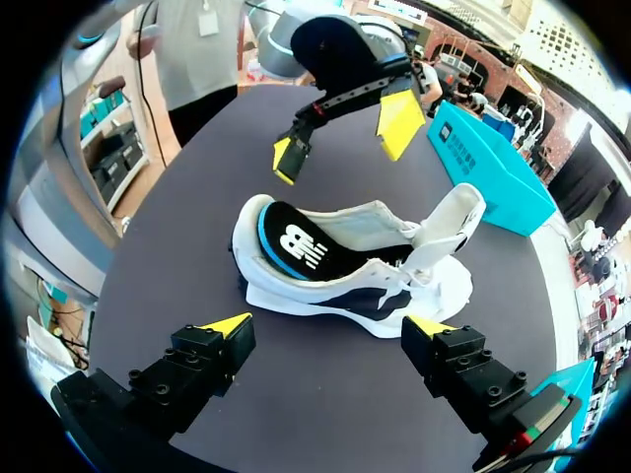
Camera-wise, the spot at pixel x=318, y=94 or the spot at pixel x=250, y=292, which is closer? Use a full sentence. From the camera's viewpoint, the closer of the spot at pixel x=318, y=94 and the spot at pixel x=250, y=292 is the spot at pixel x=250, y=292.
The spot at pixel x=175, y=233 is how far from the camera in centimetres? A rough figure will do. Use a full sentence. The camera depth at the spot at pixel x=175, y=233 is 25cm.
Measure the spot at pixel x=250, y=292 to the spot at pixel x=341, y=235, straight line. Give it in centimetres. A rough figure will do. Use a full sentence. The direct distance between the spot at pixel x=250, y=292 and the spot at pixel x=341, y=235 works out to 12cm.
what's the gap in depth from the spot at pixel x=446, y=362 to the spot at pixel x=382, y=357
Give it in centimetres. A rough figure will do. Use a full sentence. The spot at pixel x=382, y=357 is more remote from the camera than the spot at pixel x=446, y=362 by 15cm.
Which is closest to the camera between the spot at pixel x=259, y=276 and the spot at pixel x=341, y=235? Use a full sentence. Looking at the spot at pixel x=259, y=276 and the spot at pixel x=341, y=235, the camera sits closer to the spot at pixel x=259, y=276.
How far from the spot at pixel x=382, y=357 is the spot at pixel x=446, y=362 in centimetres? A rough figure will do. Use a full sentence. The direct distance between the spot at pixel x=446, y=362 and the spot at pixel x=382, y=357 works out to 17cm.
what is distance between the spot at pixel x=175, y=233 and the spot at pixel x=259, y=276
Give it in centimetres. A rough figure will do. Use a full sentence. The distance from the spot at pixel x=175, y=233 to the spot at pixel x=259, y=276 is 19cm.
